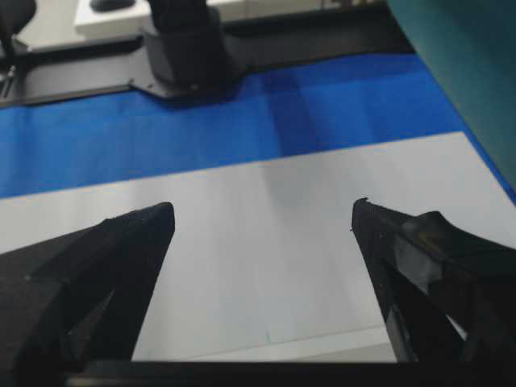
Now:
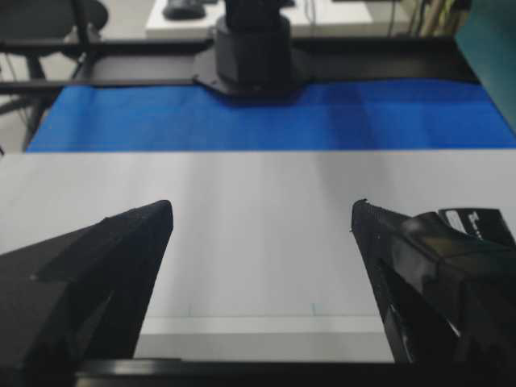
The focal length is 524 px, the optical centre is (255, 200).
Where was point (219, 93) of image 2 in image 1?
[157, 97]
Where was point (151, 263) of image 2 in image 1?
on the gripper
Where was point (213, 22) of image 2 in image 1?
[142, 12]
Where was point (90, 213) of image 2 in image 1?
hidden
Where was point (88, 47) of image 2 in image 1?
[16, 60]
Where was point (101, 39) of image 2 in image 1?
[29, 48]
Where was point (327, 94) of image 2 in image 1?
[267, 84]
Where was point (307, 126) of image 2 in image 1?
[250, 123]
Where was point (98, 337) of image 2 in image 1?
on the gripper
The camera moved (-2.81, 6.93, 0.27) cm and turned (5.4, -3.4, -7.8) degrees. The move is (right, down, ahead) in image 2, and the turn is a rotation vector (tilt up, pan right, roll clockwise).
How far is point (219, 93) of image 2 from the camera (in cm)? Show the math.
Match in image 1: (157, 97)
Lens distortion: small
With the camera's turn undone = (157, 97) rotated by (-5.4, 3.4, 7.8) degrees = (201, 138)
Shift in y = 138 − 93 = 45 px
Pixels from centre = 138 − 200 = -62 px
Depth = (focal length × move down − pixels from centre × move ahead) / shift = (524 × 6.93 − (-62) × 0.27) / 45 = (3631.32 − (-16.74)) / 45 = 3648.06 / 45 = 81.1 cm
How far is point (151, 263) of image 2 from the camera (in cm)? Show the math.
Match in image 1: it moves with the camera, so can't triangulate
Depth ≈ 13.6 cm
